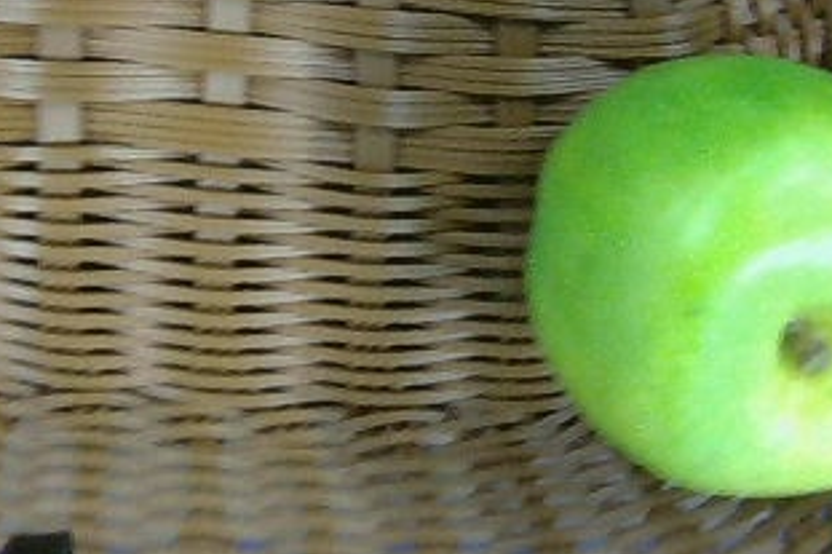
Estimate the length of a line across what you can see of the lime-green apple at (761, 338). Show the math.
Actual size ~ 7.9 cm
Edges: (761, 57), (761, 493)
Apparent size = 493 - 57 = 436 px
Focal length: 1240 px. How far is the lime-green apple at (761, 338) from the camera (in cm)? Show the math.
Depth = focal length * actual size / apparent size = 1240 * 7.9 / 436 = 22.5 cm
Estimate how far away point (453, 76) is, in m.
0.27
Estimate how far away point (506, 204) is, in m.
0.28
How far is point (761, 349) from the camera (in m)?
0.21
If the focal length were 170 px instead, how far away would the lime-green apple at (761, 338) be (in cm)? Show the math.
Depth = focal length * actual size / apparent size = 170 * 7.9 / 436 = 3.1 cm
